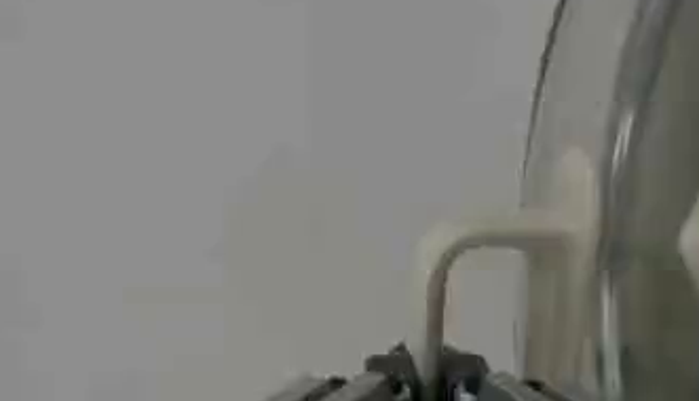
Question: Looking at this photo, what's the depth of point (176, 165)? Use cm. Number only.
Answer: 54.9

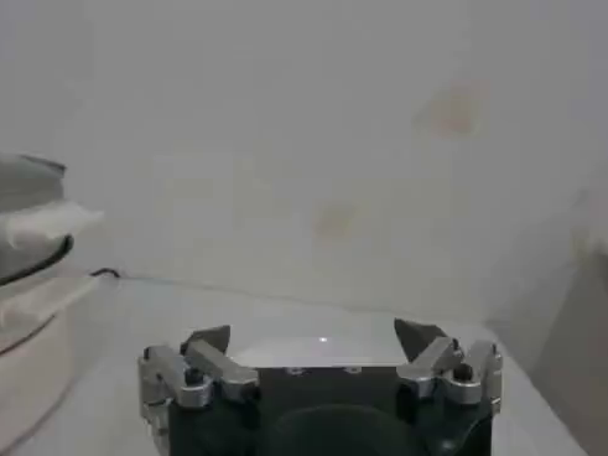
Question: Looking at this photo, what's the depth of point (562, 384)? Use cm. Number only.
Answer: 66.0

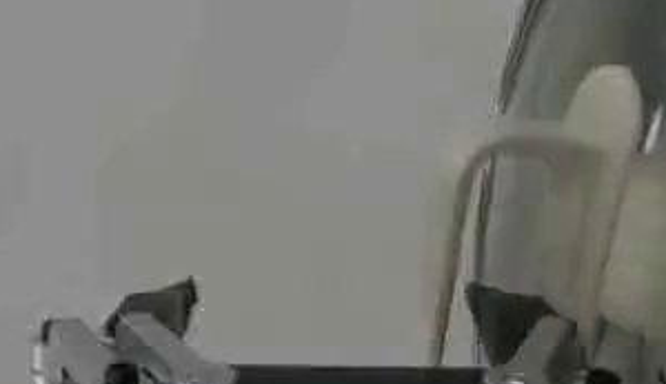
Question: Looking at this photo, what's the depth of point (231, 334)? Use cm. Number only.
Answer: 58.1

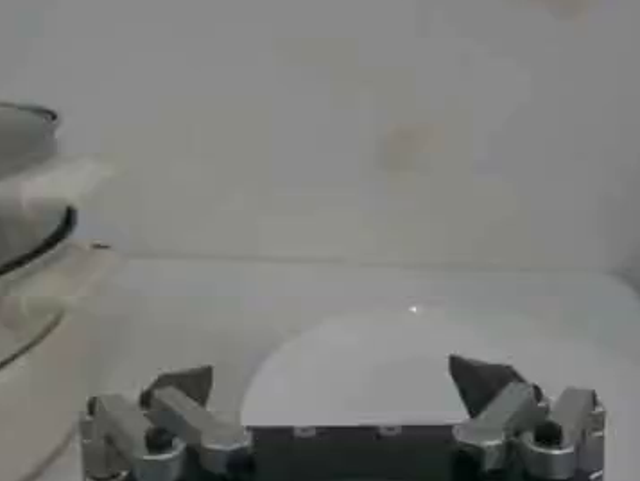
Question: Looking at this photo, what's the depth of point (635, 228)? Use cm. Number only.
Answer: 67.5

